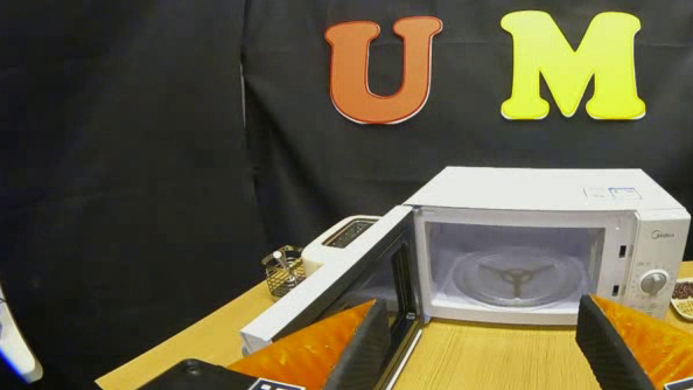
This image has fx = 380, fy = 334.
the spot at pixel column 293, row 34 distance from viewpoint - 95cm.
est. distance the microwave oven located at column 552, row 245 to the spot at pixel column 623, row 200 - 25cm.
the microwave oven located at column 552, row 245 camera depth - 65cm.
the spot at pixel column 307, row 96 camera range - 98cm.
the spot at pixel column 623, row 200 range from camera - 42cm.
the spot at pixel column 335, row 68 depth (from camera) - 95cm.
viewer distance to the spot at pixel column 278, row 69 - 98cm.
camera-to-spot at pixel column 596, row 14 distance - 64cm.
